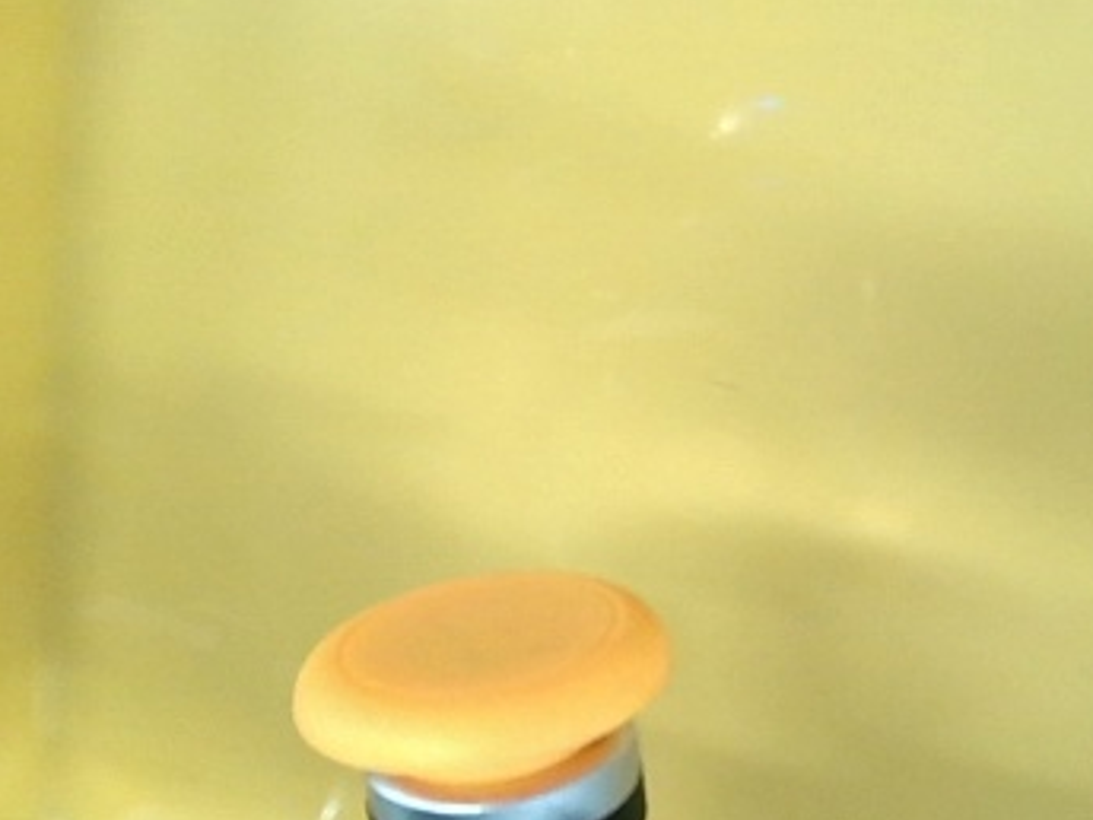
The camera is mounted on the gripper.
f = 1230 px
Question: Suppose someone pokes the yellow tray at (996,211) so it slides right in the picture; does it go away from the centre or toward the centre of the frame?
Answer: Away from the centre.

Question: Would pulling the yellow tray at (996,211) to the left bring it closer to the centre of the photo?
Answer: Yes.

